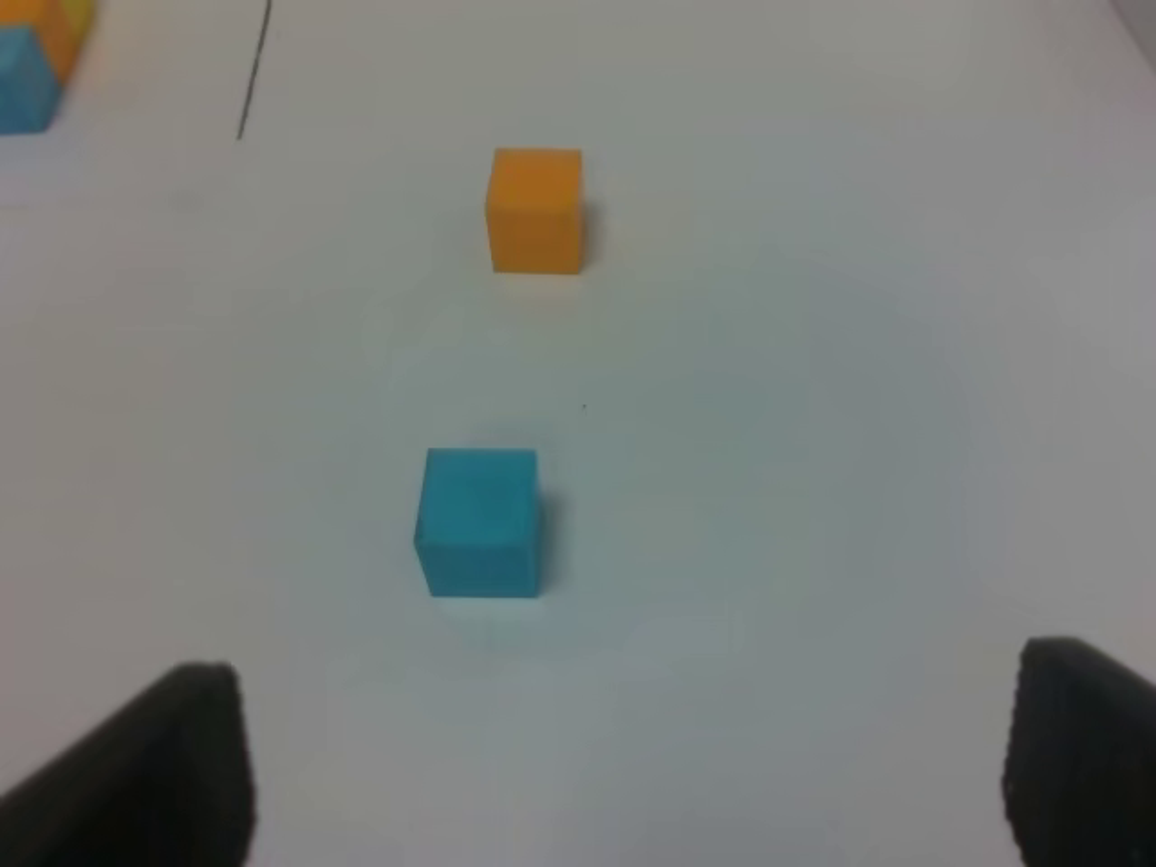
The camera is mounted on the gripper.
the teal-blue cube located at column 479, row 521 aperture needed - 4.2 cm
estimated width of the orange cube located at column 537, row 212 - 4.2 cm
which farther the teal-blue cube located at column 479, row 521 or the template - the template
